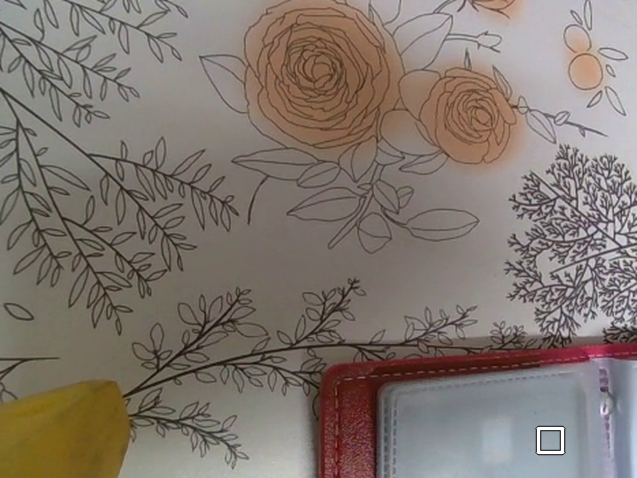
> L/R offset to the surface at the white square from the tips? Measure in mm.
45 to the right
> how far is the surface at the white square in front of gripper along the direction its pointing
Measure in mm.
32
